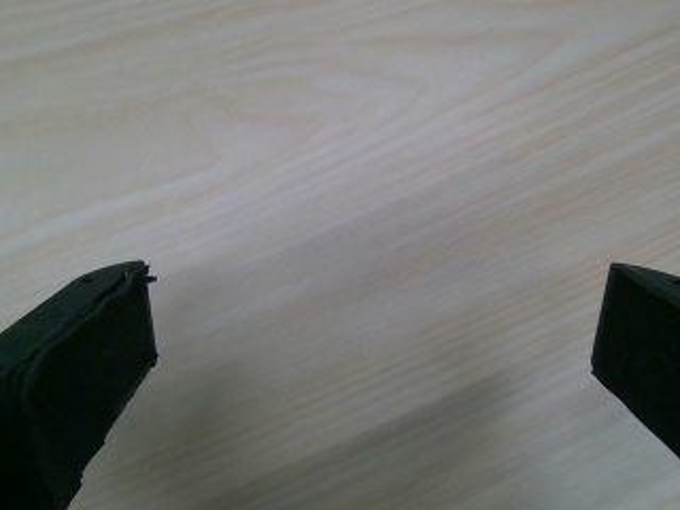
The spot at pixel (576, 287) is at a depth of 12.9 centimetres.
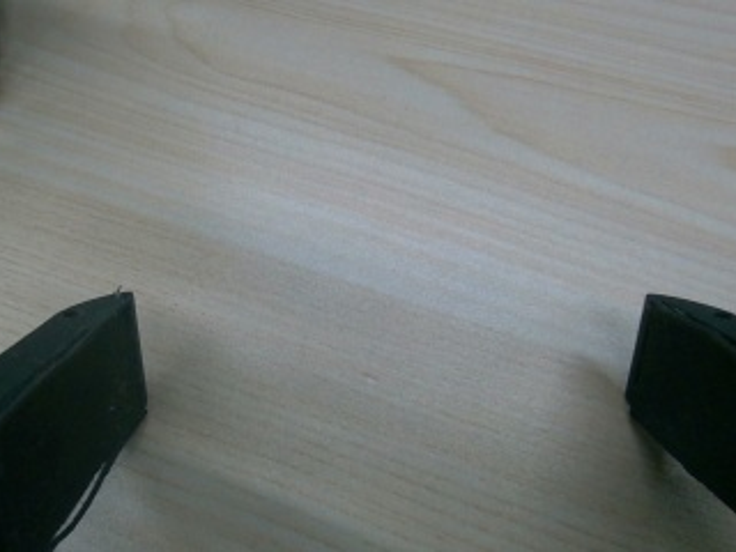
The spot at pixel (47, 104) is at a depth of 13.0 centimetres.
